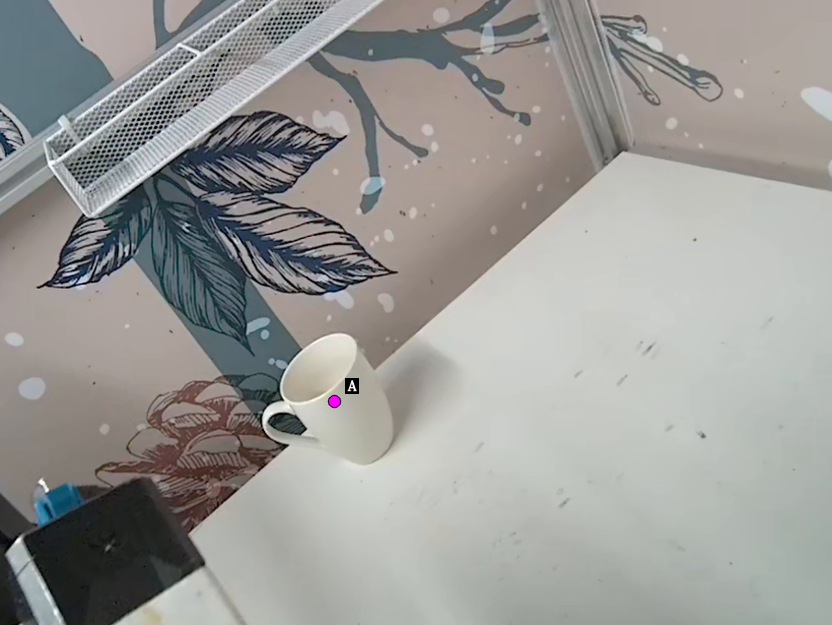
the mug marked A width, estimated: 107 mm
